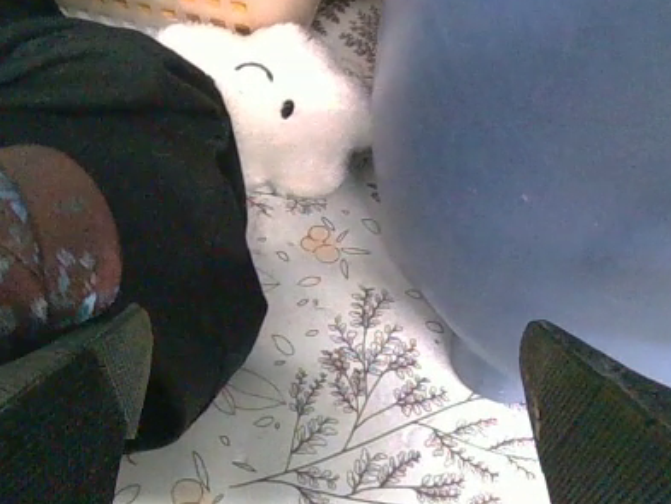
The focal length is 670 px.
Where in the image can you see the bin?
(564, 94)

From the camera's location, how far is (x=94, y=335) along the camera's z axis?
0.122 meters

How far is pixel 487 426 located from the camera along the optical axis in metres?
0.240

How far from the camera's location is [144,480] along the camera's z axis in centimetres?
23.3

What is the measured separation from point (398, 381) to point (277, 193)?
100mm

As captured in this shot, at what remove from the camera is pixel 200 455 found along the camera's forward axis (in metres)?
0.237

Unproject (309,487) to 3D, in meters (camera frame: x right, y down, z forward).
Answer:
(-0.009, 0.083, 0.232)

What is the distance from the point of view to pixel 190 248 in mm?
195

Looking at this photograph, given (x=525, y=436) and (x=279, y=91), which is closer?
(x=525, y=436)

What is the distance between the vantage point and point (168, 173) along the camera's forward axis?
7.82 inches

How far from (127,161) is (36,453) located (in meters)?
0.111

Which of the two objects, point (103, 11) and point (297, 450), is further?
point (103, 11)

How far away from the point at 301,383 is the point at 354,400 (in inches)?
0.83

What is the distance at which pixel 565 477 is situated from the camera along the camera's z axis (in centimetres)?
12.0

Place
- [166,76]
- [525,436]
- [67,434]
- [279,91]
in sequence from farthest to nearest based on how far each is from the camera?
[279,91], [525,436], [166,76], [67,434]

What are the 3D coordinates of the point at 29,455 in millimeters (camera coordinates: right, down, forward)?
(-44, 29, 95)

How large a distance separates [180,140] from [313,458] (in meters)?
0.119

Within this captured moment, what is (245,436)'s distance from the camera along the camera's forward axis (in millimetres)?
241
